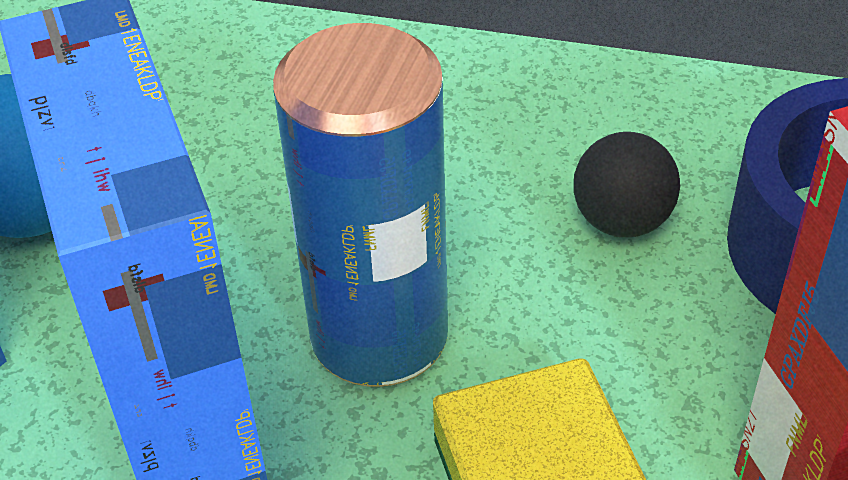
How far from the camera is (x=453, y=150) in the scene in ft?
1.87

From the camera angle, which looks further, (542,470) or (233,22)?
(233,22)

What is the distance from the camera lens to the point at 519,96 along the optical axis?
593 mm

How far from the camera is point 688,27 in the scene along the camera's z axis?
66.11 inches

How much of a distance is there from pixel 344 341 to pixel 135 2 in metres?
0.27

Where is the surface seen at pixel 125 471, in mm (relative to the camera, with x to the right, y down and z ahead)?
(-107, 83, 460)

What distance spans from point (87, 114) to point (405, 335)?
0.549 ft

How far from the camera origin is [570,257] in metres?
0.52

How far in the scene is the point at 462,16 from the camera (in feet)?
5.61

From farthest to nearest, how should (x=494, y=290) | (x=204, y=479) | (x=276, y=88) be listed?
(x=494, y=290)
(x=276, y=88)
(x=204, y=479)

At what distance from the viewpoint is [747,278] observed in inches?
19.98

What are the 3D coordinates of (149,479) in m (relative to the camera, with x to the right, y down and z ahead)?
(-0.078, 0.068, 0.366)

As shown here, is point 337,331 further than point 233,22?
No

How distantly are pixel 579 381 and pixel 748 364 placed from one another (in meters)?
0.08

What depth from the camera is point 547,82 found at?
23.61 inches

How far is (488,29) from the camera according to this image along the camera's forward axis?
1.69 metres

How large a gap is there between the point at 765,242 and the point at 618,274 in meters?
0.06
